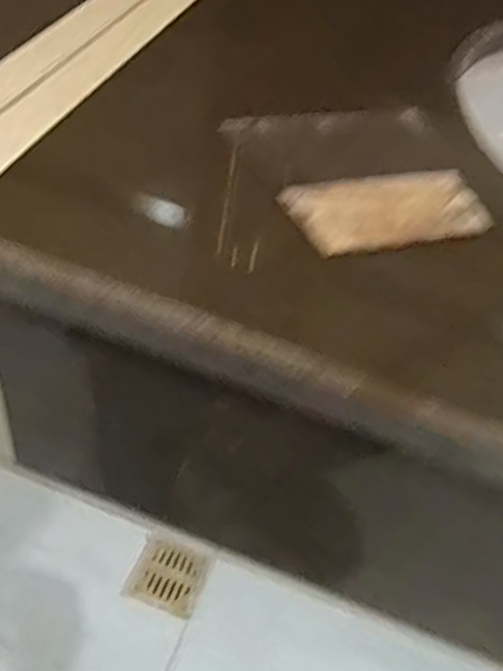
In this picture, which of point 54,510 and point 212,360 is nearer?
point 212,360

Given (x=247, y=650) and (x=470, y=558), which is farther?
(x=470, y=558)

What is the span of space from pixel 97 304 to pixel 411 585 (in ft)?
3.05

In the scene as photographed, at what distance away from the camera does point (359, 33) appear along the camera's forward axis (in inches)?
29.57

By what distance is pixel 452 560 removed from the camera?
1033 mm

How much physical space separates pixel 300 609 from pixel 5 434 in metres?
0.68

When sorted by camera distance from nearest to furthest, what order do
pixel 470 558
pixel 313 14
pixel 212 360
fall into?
pixel 212 360 → pixel 313 14 → pixel 470 558

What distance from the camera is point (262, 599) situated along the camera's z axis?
3.201 feet

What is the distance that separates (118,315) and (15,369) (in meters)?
0.70

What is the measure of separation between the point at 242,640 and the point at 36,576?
29.8 cm

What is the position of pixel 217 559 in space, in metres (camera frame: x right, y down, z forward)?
(-0.049, 0.330, 1.018)

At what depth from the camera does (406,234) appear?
29.9 cm

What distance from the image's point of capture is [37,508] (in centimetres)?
100.5

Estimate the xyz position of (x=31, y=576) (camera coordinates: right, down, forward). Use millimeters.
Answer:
(-304, 333, 960)

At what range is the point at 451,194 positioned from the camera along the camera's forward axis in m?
0.32

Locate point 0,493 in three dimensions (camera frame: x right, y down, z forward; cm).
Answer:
(-37.1, 23.4, 102.3)

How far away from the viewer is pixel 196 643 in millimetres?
957

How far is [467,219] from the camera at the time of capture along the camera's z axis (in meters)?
0.31

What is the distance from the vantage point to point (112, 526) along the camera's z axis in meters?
1.02

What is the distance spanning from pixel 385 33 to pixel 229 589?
0.76 m

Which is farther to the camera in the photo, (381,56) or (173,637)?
(173,637)

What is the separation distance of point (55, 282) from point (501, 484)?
18.2cm

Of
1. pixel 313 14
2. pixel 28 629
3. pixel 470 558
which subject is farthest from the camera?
pixel 470 558
